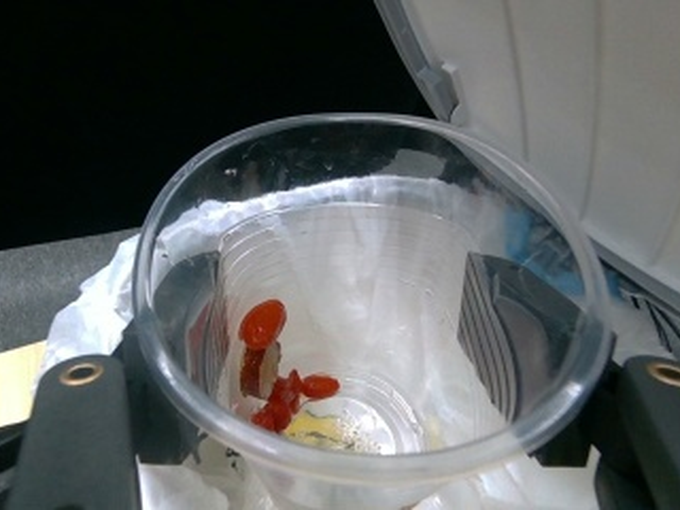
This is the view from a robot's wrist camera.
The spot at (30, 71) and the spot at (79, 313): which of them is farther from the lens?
the spot at (30, 71)

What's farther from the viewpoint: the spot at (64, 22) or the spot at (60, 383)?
the spot at (64, 22)

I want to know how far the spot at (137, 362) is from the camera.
73 mm

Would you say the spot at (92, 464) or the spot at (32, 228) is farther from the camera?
the spot at (32, 228)

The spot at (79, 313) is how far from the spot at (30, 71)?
918 mm

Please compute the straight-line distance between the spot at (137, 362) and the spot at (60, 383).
13 mm

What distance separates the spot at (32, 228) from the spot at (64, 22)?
535 mm

